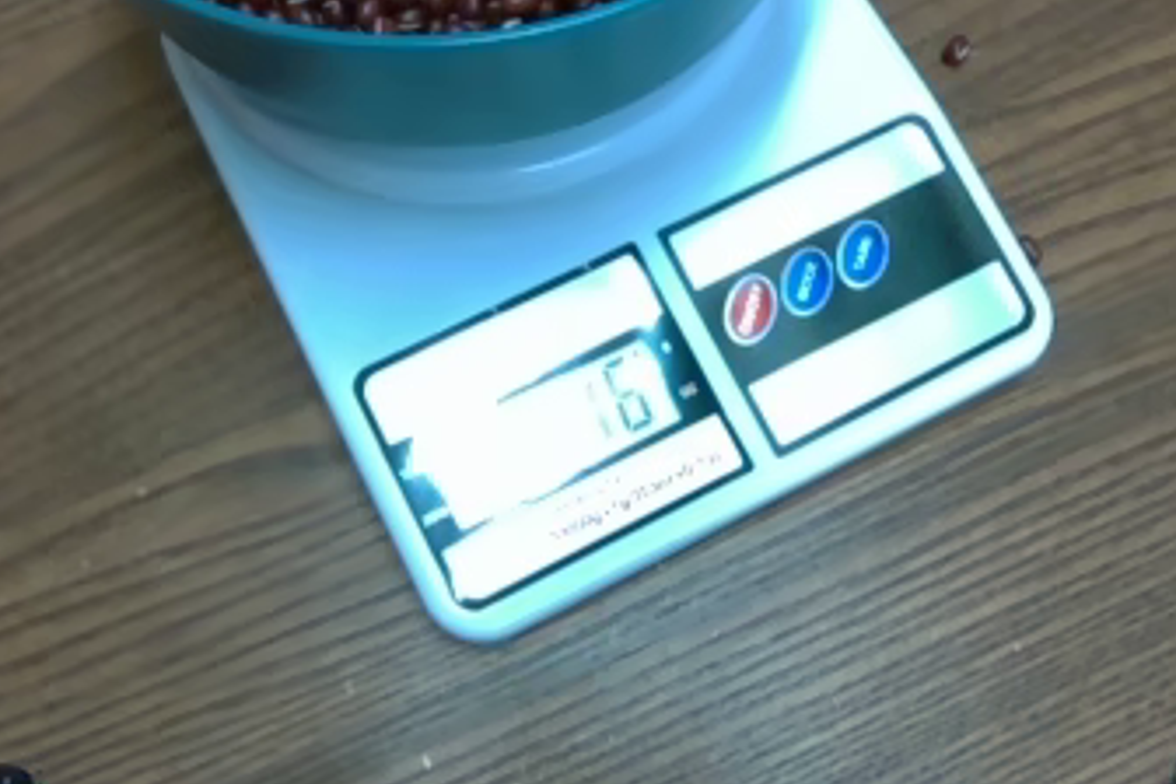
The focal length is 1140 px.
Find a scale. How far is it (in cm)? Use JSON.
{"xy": [635, 309], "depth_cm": 24.5}
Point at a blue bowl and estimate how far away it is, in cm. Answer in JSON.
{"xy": [481, 85], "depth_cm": 18.5}
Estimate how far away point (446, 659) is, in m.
0.244
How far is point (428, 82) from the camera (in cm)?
18.3
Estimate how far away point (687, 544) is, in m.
0.239
